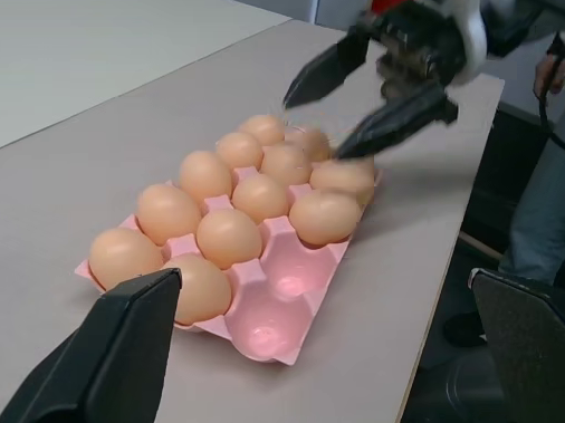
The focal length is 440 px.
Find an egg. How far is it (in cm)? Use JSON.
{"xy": [122, 255], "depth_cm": 24.0}
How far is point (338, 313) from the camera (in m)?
0.281
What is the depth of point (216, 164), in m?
0.312
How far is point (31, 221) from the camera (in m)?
0.302
